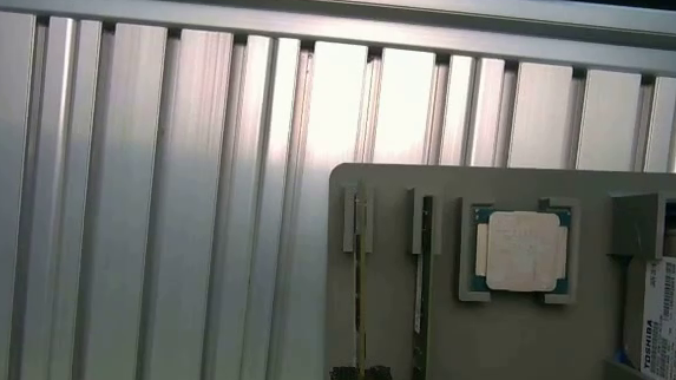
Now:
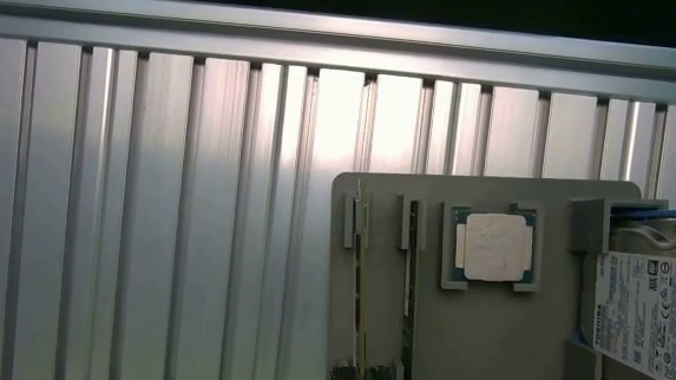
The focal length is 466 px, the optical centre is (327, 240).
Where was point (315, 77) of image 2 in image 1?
[310, 52]
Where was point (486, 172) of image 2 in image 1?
[511, 164]
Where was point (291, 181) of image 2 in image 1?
[282, 172]
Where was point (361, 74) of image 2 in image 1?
[364, 49]
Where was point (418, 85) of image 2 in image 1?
[430, 61]
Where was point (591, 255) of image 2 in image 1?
[638, 261]
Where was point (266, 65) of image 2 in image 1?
[252, 38]
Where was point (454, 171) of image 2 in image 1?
[473, 162]
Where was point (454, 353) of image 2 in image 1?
[473, 375]
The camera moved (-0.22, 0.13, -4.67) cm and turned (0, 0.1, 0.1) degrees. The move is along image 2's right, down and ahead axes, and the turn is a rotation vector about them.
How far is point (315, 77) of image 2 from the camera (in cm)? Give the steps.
Same point in image 1: (310, 52)
Lens distortion: small
With the camera's turn undone = (310, 52) rotated by (0, -0.1, -0.1) degrees = (309, 52)
Disparity in y = 52 - 77 = -25 px
Pixels from centre = 52 - 240 = -188 px
Depth = (focal length × move down - pixels from centre × move ahead) / disparity = (466 × 0.13 - (-188) × (-4.67)) / (-25) = (60.58 - 877.96) / (-25) = -817.38 / (-25) = 32.7 cm
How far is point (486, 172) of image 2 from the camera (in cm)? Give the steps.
Same point in image 1: (511, 164)
Lens distortion: small
With the camera's turn undone = (511, 164) rotated by (0, -0.1, -0.1) degrees = (510, 164)
Disparity in x = 510 - 486 = 24 px
Pixels from centre = 510 - 327 = 183 px
Depth = (focal length × move right - pixels from centre × move ahead) / disparity = (466 × (-0.22) - 183 × (-4.67)) / 24 = (-102.52 - (-854.61)) / 24 = 752.09 / 24 = 31.3 cm
